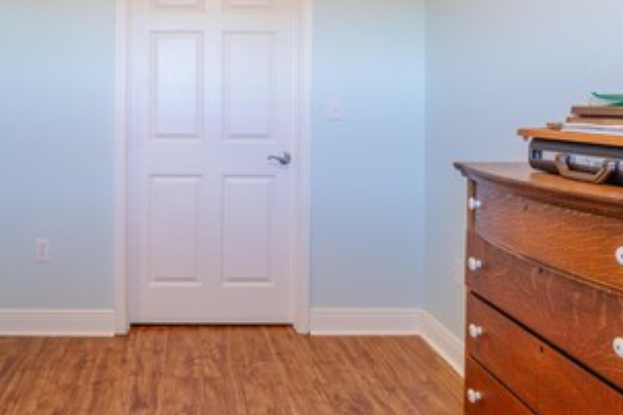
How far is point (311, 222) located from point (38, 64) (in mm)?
1663

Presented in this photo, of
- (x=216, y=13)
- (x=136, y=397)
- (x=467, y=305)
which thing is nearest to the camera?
(x=467, y=305)

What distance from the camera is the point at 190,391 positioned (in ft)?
7.10

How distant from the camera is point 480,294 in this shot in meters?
1.54

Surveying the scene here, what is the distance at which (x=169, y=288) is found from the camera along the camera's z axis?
2.69m

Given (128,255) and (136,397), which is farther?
(128,255)

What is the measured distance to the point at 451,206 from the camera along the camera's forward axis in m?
2.57

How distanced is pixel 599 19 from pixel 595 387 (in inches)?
42.1

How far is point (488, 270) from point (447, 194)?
1.14m

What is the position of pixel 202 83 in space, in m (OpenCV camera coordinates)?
(-0.59, -0.67, 2.52)

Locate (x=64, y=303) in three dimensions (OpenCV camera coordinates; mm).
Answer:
(-1309, 501, 2501)

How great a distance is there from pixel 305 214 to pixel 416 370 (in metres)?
0.85

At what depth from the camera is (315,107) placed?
2610 millimetres

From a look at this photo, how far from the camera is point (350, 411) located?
2195 millimetres

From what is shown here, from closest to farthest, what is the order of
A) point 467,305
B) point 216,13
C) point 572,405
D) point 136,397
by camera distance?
point 572,405
point 467,305
point 136,397
point 216,13

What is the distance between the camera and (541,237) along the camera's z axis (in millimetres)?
1246

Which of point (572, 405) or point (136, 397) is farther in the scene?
point (136, 397)

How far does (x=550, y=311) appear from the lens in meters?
1.26

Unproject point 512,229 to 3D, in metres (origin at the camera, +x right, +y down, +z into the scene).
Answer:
(0.45, 0.03, 1.34)

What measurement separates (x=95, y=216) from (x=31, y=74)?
817mm

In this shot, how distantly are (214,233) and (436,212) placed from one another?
1136 millimetres

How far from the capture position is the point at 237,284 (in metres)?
2.77
